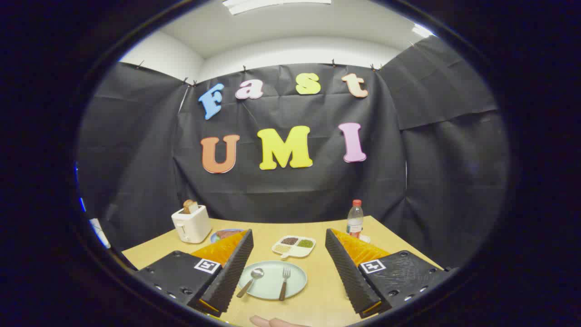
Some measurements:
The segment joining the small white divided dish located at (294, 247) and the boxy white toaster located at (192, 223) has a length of 0.44 m.
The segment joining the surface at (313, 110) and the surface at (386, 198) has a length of 0.90 m.
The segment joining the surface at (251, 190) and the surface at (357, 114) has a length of 0.97 m.
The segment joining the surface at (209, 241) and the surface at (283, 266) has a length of 0.38 m.
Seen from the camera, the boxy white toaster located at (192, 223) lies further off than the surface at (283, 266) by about 0.08 m.
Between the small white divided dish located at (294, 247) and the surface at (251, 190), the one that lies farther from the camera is the surface at (251, 190).
